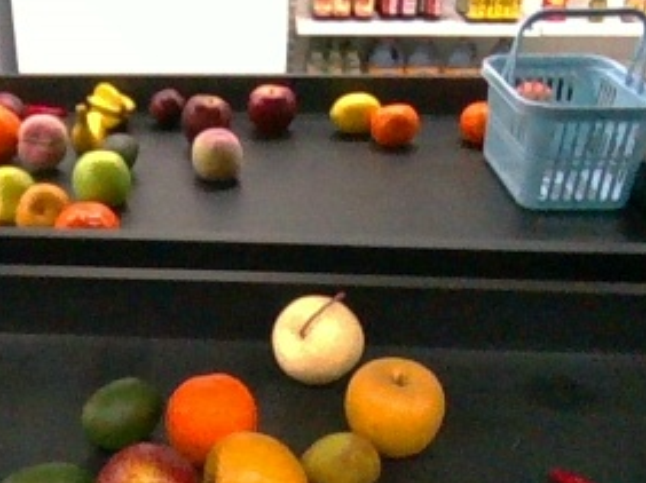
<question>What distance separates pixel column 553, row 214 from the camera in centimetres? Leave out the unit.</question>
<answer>132.8</answer>
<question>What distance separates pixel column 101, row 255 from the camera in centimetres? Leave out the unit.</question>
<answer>104.0</answer>
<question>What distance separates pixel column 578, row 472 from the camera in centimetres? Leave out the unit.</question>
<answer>78.6</answer>
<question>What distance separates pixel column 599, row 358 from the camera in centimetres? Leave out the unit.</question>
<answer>95.7</answer>
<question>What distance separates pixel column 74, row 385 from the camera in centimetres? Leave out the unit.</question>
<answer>86.3</answer>
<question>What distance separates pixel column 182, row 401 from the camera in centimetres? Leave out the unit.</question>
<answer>75.5</answer>
